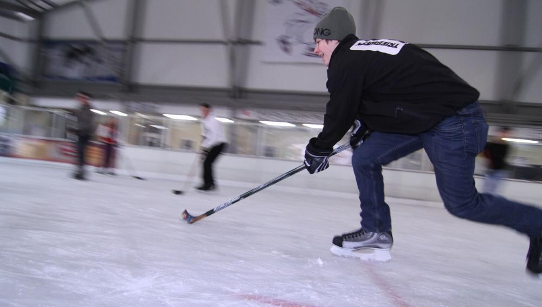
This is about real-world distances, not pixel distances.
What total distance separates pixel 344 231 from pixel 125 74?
34.6 feet

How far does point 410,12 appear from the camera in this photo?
9703mm

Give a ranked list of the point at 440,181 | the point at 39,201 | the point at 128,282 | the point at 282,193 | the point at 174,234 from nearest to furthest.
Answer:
the point at 128,282
the point at 440,181
the point at 174,234
the point at 39,201
the point at 282,193

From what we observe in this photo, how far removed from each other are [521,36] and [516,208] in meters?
9.51

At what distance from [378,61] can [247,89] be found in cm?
947

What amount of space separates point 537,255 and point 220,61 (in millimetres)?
10238

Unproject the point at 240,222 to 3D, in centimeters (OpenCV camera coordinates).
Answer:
(-21, 48, 272)

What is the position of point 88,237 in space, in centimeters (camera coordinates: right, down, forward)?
(-84, 39, 181)

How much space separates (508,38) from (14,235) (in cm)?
1056

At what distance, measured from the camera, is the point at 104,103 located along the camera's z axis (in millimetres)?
11930

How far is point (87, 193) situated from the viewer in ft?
12.3

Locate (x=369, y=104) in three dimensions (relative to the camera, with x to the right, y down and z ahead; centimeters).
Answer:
(40, -20, 157)

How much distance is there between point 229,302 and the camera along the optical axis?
112 cm

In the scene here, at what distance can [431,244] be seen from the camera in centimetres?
250

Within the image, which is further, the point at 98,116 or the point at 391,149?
the point at 98,116

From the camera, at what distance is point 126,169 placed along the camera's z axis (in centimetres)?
862

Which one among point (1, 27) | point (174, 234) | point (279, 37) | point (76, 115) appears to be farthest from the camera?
point (1, 27)

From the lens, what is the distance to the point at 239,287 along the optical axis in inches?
50.1

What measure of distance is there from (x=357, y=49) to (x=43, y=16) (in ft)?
47.4

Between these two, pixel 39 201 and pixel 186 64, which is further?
pixel 186 64

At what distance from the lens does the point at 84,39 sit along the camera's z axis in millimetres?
12453

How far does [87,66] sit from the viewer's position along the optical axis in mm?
12383
